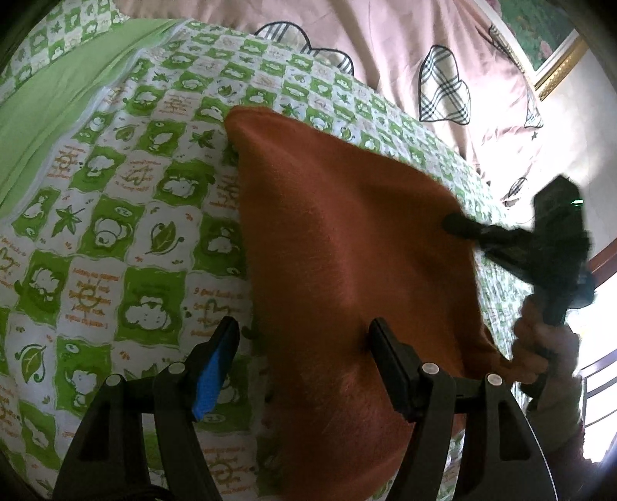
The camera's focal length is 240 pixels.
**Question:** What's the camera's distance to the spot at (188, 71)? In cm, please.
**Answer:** Around 19.8 centimeters

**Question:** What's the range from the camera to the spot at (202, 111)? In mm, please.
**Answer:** Around 193 millimeters

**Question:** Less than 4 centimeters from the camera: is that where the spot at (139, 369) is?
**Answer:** No

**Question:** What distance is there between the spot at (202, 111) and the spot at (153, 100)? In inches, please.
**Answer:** Around 2.3 inches

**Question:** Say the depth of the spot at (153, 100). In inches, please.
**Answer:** Around 6.6 inches

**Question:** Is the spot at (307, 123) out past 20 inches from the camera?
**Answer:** No

